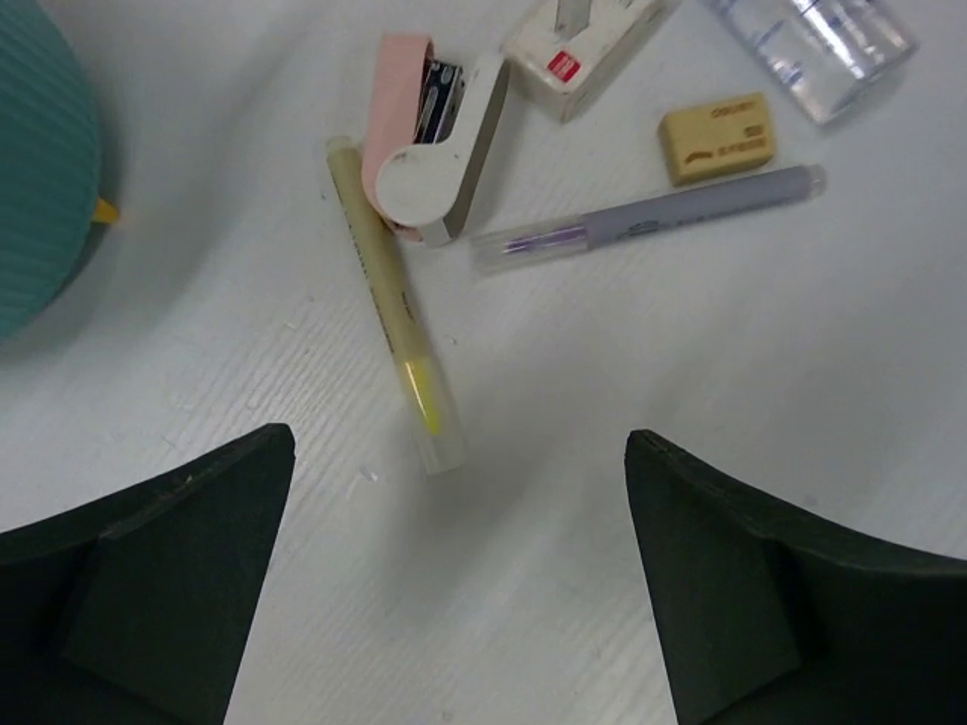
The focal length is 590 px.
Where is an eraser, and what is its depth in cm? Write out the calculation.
Position in the image: (716, 139)
Endpoints: (664, 151), (770, 127)
Size in pixels = sqrt((770 - 664)^2 + (151 - 127)^2) = 109 px
Real size ≈ 3.4 cm
Depth = focal length * real size / size in pixels = 590 * 3.4 / 109 = 18.4 cm
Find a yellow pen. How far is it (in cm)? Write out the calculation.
Position in the image: (431, 407)
Endpoints: (344, 138), (450, 469)
Size in pixels = sqrt((450 - 344)^2 + (469 - 138)^2) = 348 px
Real size ≈ 11.9 cm
Depth = focal length * real size / size in pixels = 590 * 11.9 / 348 = 20.2 cm
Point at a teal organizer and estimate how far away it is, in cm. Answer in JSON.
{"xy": [49, 117], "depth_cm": 16.8}
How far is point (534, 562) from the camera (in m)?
0.198
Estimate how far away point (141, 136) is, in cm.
21.0
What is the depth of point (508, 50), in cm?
19.1
